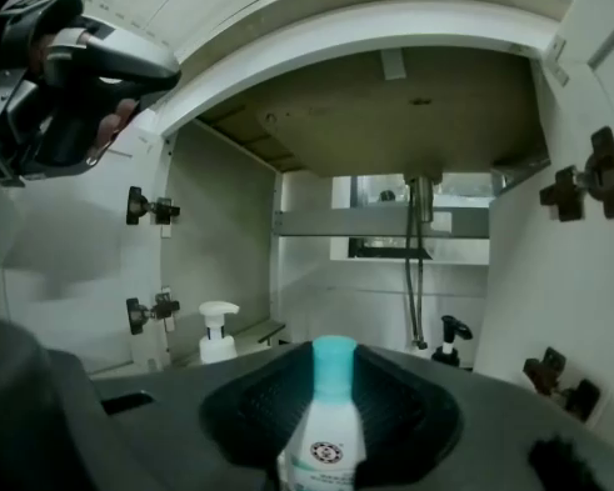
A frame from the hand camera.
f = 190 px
Input: I want to know how far the spot at (312, 254) is from the camera. I need it in metres.
Output: 0.640 m.
Input: What distance is the spot at (288, 169) from the camera at in metres?
Output: 0.653 m.
Input: Assess if the spot at (293, 219) is at a larger distance from the camera than the spot at (415, 244). True or false?
Output: True.
Input: Find the distance between the spot at (280, 105) and the spot at (293, 219). I need it in metres.
Output: 0.417 m.
Input: how far the spot at (379, 335) from the spot at (230, 261)
I need it in metres.
Output: 0.505 m.
Input: Okay, the spot at (280, 105) versus the spot at (230, 261): which one's closer to the camera?
Output: The spot at (280, 105).
Input: What's the depth of the spot at (379, 335) in this frame in metres?
Output: 0.541 m.
